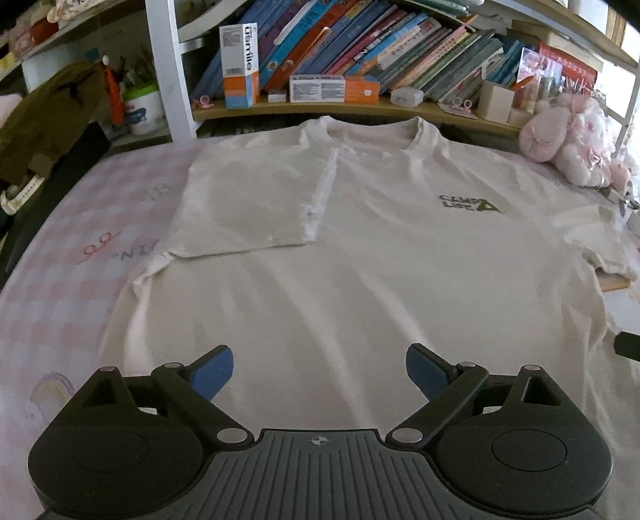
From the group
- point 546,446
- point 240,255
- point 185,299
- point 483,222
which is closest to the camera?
point 546,446

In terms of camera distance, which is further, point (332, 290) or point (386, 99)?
point (386, 99)

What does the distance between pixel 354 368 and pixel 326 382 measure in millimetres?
20

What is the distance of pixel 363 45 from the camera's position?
38.5 cm

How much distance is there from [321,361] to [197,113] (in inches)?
17.53

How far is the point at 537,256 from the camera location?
25.0 centimetres

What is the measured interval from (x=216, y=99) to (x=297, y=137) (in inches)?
8.16

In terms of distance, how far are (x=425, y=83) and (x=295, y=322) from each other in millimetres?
489

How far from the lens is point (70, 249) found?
26.2cm

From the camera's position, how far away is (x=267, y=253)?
0.247 meters

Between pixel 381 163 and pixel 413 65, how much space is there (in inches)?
10.10

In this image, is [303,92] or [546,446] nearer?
[546,446]

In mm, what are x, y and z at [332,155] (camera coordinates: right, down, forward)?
(14, -149, 353)

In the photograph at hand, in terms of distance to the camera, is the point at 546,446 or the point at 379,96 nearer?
the point at 546,446

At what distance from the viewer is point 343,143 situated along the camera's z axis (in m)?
0.387

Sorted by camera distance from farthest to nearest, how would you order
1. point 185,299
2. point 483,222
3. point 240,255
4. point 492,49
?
point 492,49 → point 483,222 → point 240,255 → point 185,299

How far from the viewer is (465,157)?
1.241 ft

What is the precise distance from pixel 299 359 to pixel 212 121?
1.597ft

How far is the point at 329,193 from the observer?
0.304 m

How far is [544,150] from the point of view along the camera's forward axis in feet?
1.280

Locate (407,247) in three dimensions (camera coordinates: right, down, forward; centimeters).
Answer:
(7.5, -2.4, 25.5)

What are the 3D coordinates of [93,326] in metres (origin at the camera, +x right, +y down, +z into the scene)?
(-0.195, 0.044, 0.199)

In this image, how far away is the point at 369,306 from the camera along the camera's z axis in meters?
0.214
